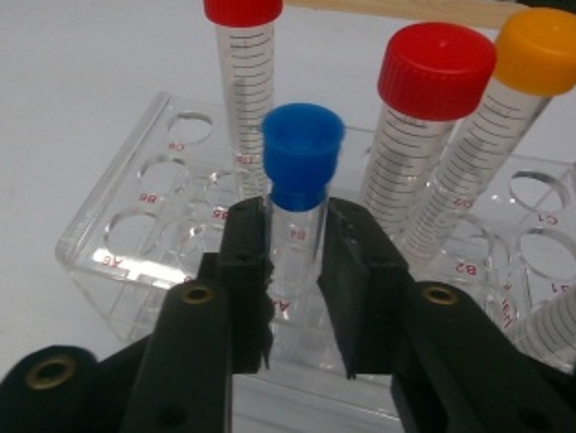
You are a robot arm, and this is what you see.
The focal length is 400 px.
[request] How long is the blue cap near <302, 129> in reality?
[reply] approximately 1.9cm
[request] Before I do anything, I need to know how wide the blue cap near <302, 129> is.
[reply] approximately 1.2cm
[request] What's the depth of the orange cap near <549, 41> in this frame?
[reply] approximately 8.9cm
[request] How far is the blue cap near <302, 129> from me, looking through this camera?
[reply] approximately 6.6cm
